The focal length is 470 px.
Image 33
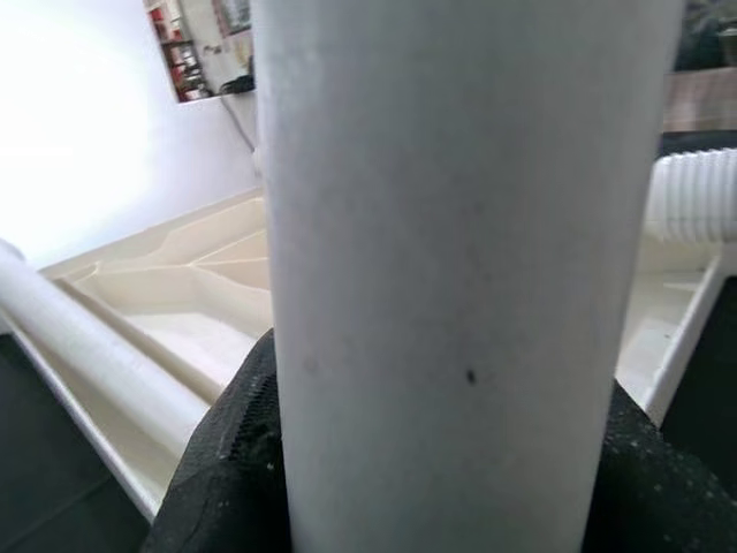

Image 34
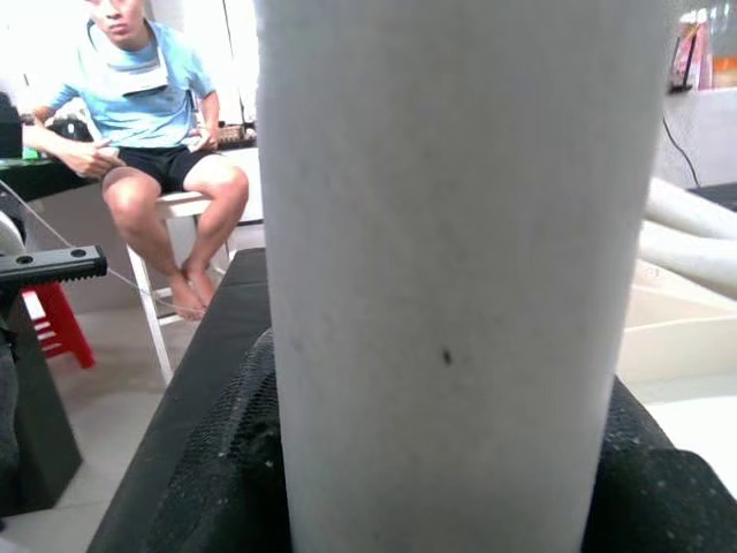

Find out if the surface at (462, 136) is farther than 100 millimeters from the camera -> no
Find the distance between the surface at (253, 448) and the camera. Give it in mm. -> 61 millimeters
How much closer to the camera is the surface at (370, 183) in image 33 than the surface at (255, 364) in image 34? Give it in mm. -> 25 millimeters
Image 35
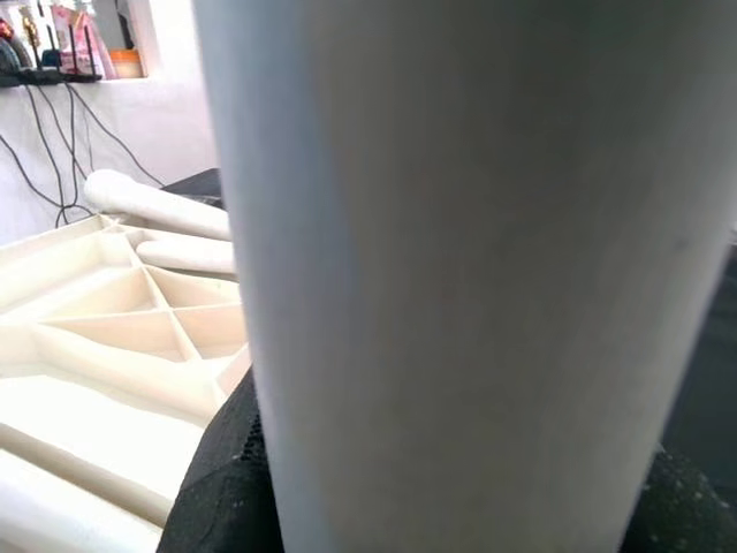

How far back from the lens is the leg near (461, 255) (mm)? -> 56 millimeters
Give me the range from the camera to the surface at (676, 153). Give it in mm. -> 53 millimeters
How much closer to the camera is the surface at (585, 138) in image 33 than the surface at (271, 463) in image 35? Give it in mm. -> 22 millimeters
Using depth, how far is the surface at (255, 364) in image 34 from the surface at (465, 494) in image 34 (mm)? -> 37 millimeters
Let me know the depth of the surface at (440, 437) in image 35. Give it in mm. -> 64 millimeters
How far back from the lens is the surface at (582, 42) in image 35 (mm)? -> 51 millimeters
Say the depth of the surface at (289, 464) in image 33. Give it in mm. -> 58 millimeters
